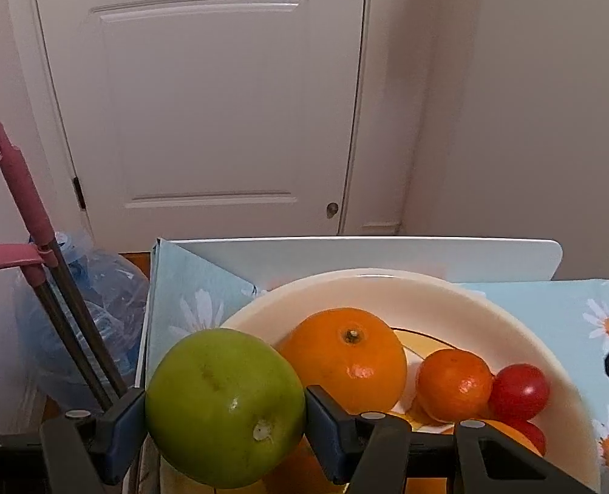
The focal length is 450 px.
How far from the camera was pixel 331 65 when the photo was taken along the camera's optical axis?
1.046 meters

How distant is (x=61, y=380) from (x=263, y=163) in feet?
2.493

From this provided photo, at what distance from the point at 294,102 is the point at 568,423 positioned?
103.1 cm

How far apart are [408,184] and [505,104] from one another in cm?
55.0

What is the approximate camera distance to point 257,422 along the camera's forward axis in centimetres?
11.9

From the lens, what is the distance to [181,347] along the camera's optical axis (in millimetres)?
133

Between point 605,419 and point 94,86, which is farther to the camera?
point 94,86

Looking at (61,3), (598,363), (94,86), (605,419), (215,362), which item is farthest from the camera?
(94,86)

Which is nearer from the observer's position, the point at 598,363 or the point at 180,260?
the point at 180,260

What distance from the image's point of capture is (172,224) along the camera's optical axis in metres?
1.307

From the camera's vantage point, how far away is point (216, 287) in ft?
0.780

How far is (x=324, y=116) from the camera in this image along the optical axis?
1.138 metres

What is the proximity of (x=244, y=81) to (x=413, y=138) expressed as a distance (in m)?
0.486

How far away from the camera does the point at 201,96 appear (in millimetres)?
1055

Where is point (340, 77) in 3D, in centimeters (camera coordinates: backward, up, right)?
(-107.1, 42.0, 10.1)

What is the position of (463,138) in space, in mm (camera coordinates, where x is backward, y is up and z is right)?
(-973, 250, 368)

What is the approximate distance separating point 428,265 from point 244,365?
0.176 metres

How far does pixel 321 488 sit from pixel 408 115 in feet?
3.743

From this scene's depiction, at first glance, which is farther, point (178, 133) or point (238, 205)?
point (238, 205)

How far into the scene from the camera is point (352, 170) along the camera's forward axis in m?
1.267

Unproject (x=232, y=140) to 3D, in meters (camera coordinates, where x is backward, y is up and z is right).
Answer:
(-1.148, 0.280, -0.180)

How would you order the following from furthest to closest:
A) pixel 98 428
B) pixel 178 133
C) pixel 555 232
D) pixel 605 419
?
pixel 178 133, pixel 555 232, pixel 605 419, pixel 98 428

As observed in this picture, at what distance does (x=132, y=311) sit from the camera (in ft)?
2.380
